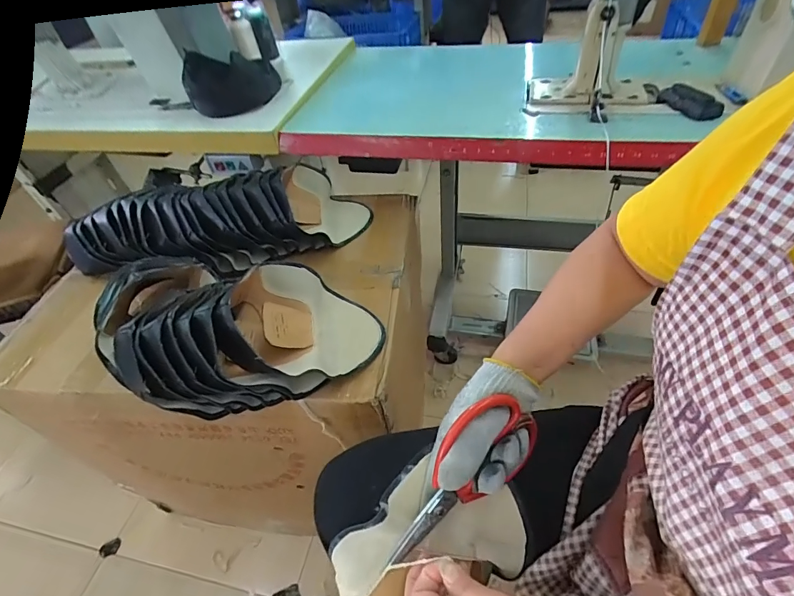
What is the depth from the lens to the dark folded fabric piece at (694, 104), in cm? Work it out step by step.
Edges: (659, 90), (722, 115)
Real span parallel to the image plane ≈ 11.8 cm
Span in the image = √((722 - 659)² + (115 - 90)²) = 68 px
Focal length ≈ 410 px
Distance from the camera = focal length × real span / span in the image = 410 × 11.8 / 68 = 71.1 cm
